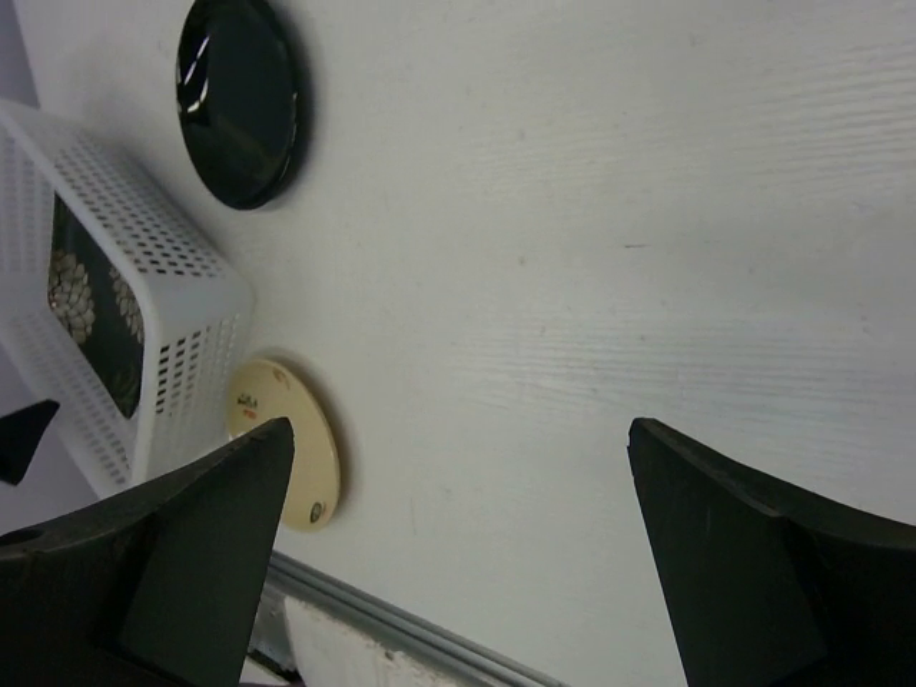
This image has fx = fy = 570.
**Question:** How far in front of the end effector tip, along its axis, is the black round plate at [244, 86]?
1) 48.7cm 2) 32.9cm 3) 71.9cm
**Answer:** 2)

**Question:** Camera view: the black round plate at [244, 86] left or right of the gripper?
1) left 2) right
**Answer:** 1)

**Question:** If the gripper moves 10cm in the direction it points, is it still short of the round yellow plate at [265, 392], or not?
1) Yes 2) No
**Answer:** 1)

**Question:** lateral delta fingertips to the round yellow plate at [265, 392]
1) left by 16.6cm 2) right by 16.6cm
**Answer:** 1)

